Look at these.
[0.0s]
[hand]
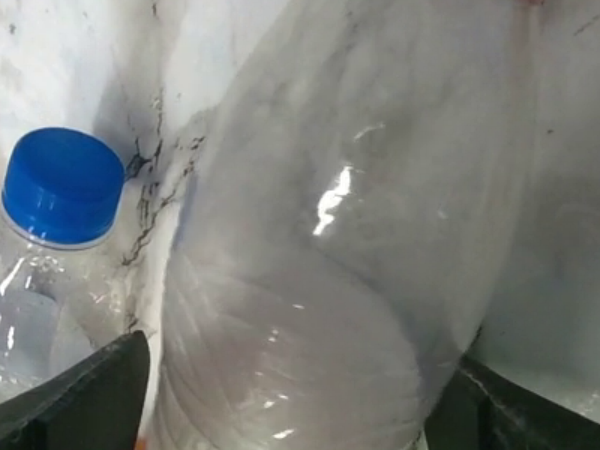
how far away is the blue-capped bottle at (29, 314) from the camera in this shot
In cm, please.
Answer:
approx. 18.1 cm
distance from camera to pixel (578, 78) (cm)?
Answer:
approx. 10.9 cm
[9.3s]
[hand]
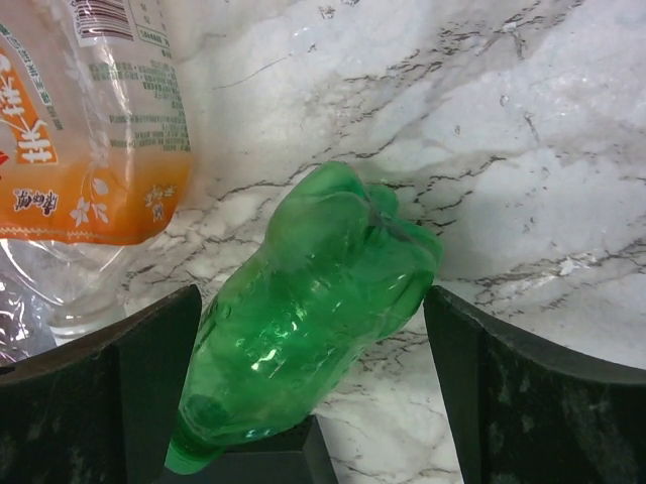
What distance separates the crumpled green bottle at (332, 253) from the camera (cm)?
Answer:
approx. 12.7 cm
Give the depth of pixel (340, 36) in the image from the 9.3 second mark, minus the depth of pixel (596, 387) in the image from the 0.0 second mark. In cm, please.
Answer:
2.4 cm
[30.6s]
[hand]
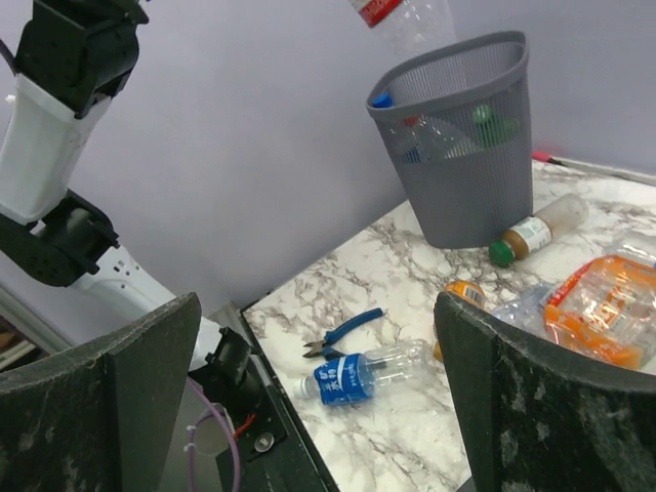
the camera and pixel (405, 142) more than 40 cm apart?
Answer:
yes
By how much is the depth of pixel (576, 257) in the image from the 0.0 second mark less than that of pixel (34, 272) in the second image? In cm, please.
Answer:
4.7 cm
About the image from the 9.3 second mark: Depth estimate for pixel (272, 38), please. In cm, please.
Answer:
approx. 15.8 cm
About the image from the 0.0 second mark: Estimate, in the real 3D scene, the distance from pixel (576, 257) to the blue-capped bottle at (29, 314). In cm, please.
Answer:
approx. 15.5 cm
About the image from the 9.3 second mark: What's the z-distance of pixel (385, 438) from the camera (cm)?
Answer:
approx. 20.1 cm
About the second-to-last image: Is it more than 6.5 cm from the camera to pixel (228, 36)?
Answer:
yes
